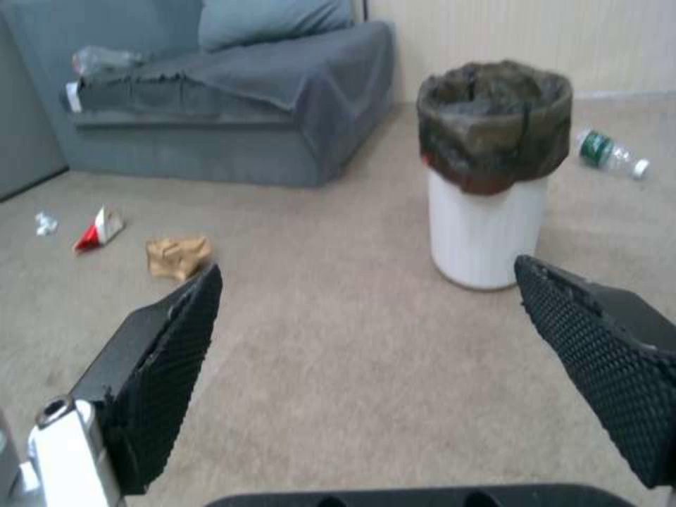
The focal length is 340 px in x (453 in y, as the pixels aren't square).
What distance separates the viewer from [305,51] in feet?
3.65

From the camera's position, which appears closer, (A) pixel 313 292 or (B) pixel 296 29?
(A) pixel 313 292

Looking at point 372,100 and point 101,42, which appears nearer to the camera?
point 372,100

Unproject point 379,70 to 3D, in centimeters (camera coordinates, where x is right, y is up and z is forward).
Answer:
(16.1, 55.1, 133.6)

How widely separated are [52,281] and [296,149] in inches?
28.64

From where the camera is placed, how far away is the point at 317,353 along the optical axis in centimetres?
58.9

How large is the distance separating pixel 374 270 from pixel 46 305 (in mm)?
788

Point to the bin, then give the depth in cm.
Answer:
(491, 172), 52.2 cm

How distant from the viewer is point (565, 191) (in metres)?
0.88

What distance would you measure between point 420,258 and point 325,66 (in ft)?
1.65

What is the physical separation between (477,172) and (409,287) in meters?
0.22

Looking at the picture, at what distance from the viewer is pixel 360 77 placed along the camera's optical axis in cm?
116.4

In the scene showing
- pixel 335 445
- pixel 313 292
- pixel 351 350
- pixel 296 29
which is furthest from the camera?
pixel 296 29

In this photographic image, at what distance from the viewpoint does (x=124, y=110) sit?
4.445 feet

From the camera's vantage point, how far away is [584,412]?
44.4 centimetres

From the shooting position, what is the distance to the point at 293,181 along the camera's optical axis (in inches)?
45.70

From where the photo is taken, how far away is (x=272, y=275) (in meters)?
0.78

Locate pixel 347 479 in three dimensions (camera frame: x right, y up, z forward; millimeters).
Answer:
(12, -205, 424)
